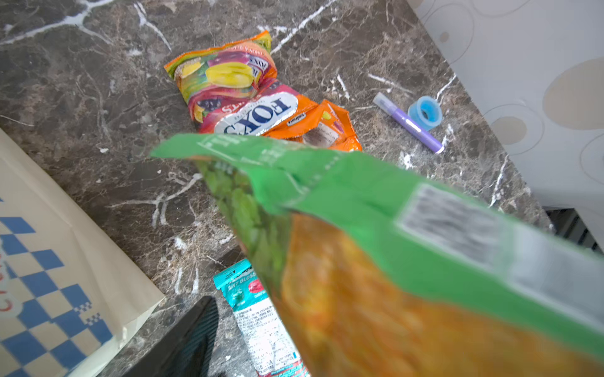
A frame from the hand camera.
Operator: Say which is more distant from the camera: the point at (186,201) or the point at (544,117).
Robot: The point at (544,117)
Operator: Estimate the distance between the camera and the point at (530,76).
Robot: 0.371m
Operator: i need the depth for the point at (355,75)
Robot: 0.331m
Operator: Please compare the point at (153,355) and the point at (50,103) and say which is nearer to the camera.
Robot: The point at (153,355)
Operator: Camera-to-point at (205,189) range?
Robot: 0.241m
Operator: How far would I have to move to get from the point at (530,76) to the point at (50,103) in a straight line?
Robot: 0.690m
